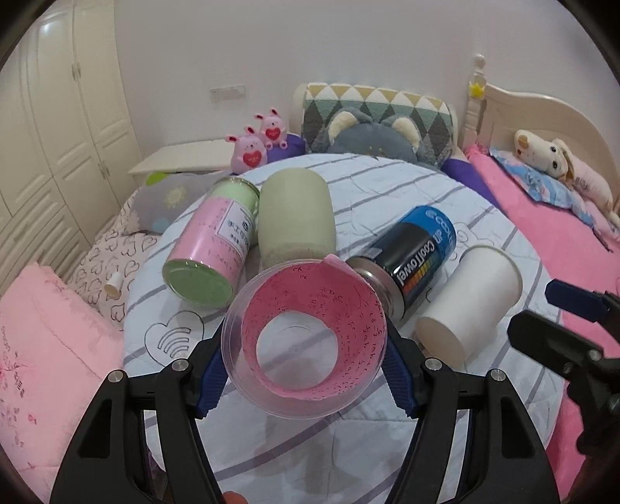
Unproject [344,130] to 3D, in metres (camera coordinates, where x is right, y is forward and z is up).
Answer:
(0.155, 0.823, 0.478)

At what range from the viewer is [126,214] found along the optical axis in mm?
1034

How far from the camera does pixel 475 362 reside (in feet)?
0.496

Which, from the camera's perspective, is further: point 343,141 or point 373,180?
point 343,141

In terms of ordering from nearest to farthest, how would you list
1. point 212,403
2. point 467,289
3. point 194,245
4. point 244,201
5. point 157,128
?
point 212,403, point 467,289, point 194,245, point 244,201, point 157,128

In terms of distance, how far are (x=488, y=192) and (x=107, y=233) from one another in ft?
5.842

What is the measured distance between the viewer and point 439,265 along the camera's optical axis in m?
0.185

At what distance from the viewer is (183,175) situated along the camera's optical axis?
3.328ft

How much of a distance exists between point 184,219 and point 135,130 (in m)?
1.826

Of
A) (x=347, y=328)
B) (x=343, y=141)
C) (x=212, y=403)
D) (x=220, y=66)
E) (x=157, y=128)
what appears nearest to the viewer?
(x=212, y=403)

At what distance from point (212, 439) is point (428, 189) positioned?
42.2 cm

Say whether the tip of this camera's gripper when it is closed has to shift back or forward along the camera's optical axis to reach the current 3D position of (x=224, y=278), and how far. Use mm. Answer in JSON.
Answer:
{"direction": "forward", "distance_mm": 45}

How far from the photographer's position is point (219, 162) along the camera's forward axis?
1.044 metres

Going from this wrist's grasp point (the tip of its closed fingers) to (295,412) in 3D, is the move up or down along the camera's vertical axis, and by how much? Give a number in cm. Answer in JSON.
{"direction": "down", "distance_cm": 2.2}

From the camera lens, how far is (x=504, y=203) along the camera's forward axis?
23.41 inches

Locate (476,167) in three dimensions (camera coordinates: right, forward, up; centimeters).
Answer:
(74.9, 79.0, 38.1)

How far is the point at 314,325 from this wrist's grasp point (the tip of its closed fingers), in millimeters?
68

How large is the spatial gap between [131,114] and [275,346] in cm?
204.7

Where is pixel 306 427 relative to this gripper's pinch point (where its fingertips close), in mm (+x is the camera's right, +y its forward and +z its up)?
(2, 3, -84)

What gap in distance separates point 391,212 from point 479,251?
151 millimetres

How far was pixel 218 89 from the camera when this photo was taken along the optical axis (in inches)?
42.17

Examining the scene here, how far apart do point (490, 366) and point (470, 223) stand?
0.692 feet

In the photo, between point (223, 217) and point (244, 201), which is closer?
point (223, 217)

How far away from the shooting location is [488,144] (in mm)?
856

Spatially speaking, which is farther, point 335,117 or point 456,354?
point 335,117

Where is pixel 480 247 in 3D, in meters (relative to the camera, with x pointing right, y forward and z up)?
(0.152, 0.165, 0.007)

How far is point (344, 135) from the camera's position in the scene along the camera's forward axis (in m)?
0.823
